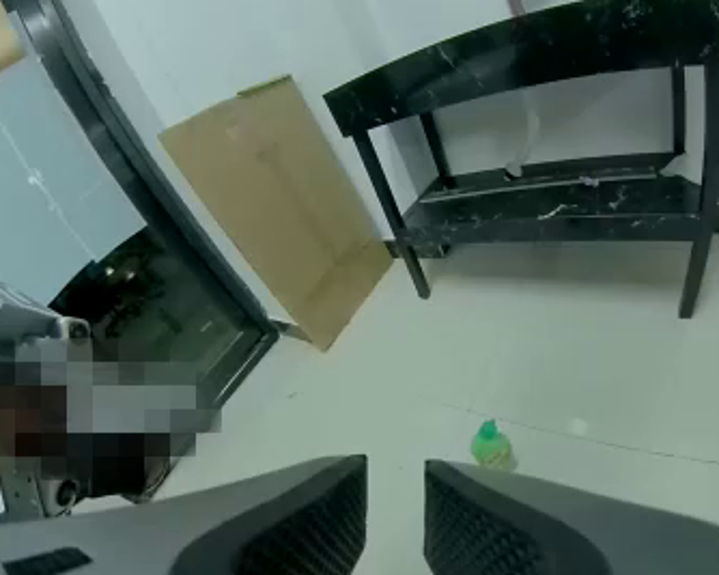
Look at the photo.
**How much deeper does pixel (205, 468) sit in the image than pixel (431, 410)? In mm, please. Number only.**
229

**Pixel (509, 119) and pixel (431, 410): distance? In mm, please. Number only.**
1053

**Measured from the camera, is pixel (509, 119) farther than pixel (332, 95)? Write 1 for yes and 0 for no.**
1

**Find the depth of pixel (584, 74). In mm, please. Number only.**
484

